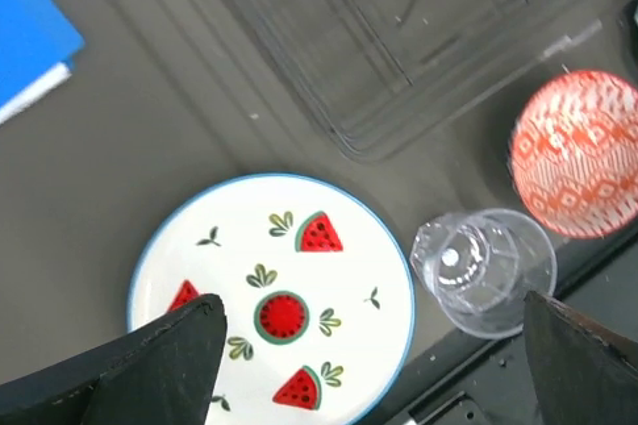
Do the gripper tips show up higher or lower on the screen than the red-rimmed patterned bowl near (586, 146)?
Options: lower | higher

lower

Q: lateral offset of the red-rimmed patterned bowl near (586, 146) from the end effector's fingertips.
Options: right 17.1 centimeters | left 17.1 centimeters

right 17.1 centimeters

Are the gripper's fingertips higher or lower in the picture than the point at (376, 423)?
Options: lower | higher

higher

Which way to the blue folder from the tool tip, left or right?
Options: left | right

left

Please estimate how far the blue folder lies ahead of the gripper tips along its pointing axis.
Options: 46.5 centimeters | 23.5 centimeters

23.5 centimeters

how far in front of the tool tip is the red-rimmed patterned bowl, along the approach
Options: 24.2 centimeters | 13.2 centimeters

24.2 centimeters

